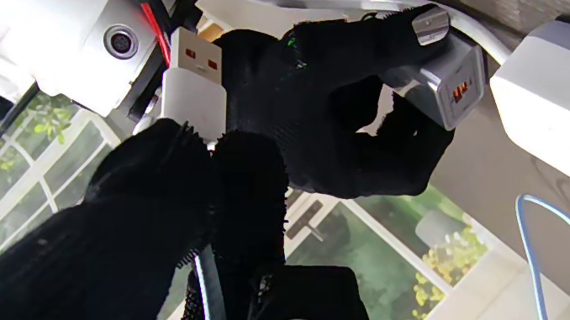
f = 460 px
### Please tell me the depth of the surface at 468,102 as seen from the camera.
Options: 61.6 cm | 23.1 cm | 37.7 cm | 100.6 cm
23.1 cm

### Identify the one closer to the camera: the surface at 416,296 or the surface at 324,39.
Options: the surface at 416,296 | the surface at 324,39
the surface at 324,39

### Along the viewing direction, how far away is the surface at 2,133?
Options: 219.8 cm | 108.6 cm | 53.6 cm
108.6 cm

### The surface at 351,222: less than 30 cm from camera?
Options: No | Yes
No

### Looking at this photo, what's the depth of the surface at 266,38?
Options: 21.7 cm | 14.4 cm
21.7 cm

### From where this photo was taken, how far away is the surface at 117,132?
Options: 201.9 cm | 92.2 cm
92.2 cm

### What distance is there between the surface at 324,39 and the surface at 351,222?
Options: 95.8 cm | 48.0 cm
48.0 cm

